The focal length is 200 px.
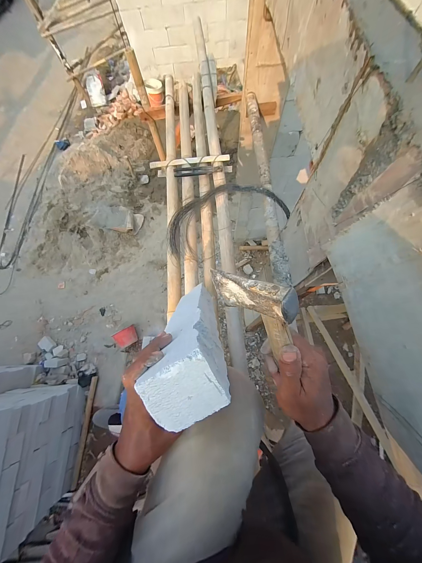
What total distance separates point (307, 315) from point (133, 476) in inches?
82.83

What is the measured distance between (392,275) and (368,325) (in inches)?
4.49

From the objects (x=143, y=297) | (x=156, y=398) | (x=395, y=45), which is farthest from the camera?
(x=143, y=297)

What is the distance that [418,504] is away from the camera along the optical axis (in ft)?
0.768

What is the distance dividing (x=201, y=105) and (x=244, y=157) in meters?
0.533

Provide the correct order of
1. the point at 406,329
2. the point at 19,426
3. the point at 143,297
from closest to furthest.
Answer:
1. the point at 406,329
2. the point at 19,426
3. the point at 143,297

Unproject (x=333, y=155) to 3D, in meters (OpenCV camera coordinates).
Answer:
(0.292, -0.303, 0.489)

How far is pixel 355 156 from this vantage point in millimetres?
419

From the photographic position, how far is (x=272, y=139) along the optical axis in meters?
1.512

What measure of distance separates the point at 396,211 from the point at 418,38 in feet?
1.086

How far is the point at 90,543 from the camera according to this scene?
22.5 centimetres

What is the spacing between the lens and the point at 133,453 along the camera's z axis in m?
0.248

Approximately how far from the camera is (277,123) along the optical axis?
4.648 feet

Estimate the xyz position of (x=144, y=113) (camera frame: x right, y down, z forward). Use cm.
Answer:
(-44.4, -112.3, 137.0)

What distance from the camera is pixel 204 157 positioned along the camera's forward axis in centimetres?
107.2

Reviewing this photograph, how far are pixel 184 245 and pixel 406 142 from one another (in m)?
0.718

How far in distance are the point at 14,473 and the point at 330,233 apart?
2842 mm

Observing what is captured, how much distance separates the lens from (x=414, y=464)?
335 millimetres

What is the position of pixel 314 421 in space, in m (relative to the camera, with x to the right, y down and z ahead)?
(0.120, 0.162, 0.237)

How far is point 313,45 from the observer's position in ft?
1.774

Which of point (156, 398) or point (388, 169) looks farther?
point (388, 169)

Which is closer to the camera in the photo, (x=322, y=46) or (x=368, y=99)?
(x=368, y=99)

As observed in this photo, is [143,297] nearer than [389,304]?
No
